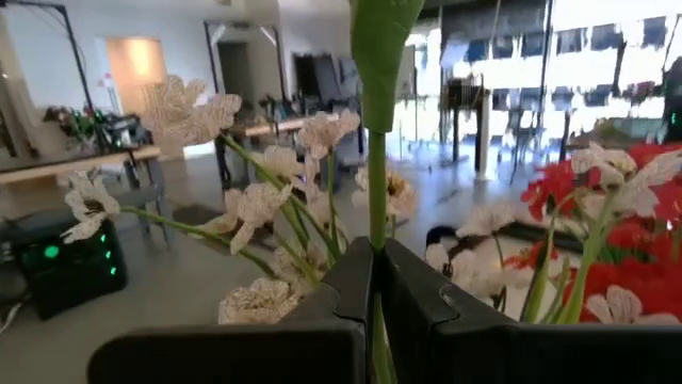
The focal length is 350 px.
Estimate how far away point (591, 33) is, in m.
3.387
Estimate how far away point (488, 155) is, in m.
4.228
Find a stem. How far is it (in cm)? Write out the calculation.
Position in the image: (377, 138)
Edges: (376, 131), (379, 251)
Span in pixels = √((379 − 376)² + (251 − 131)²) = 120 px
Physical span ≈ 3.3 cm
Distance = focal length × physical span ÷ span in pixels = 350 × 3.3 ÷ 120 = 9.6 cm
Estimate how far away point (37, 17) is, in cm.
296.8
